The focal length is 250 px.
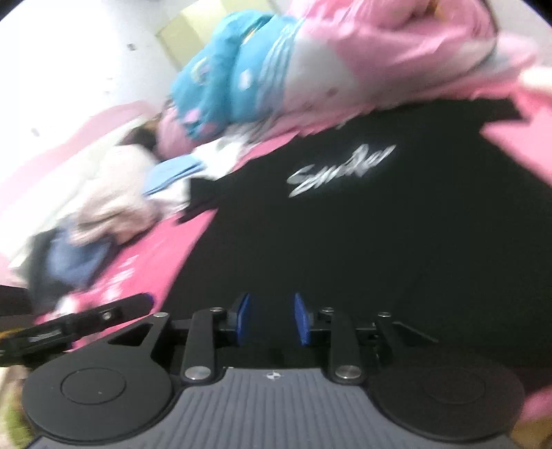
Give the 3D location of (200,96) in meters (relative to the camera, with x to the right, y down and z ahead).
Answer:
(-0.246, -0.466, 0.750)

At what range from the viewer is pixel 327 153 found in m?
0.432

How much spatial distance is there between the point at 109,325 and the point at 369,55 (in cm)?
57.5

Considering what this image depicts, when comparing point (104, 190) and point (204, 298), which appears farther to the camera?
point (104, 190)

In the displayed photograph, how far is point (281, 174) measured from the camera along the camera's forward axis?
17.91 inches

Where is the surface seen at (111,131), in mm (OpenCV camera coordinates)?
(-935, -601, 1184)

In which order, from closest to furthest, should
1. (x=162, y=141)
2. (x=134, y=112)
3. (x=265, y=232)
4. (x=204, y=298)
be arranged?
(x=204, y=298) → (x=265, y=232) → (x=162, y=141) → (x=134, y=112)

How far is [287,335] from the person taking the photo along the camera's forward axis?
0.574 ft

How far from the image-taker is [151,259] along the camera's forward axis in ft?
1.430

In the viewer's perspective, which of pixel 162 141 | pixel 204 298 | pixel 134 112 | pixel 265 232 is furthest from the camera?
pixel 134 112

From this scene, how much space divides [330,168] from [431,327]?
29.6cm

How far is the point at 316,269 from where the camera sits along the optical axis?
234mm

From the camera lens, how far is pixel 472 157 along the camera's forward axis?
224 millimetres

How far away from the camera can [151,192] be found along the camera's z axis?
1.937 ft

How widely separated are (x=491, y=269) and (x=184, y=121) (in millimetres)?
900

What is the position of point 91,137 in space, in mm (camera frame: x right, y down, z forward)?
(-995, -536, 1068)

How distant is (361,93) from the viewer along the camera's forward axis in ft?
1.525

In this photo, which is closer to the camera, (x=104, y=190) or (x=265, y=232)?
(x=265, y=232)

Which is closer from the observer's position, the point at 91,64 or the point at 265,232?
the point at 265,232

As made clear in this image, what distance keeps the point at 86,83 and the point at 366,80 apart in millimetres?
1653

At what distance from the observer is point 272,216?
35.2 centimetres

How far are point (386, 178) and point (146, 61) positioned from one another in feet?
7.256

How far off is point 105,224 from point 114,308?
409 millimetres
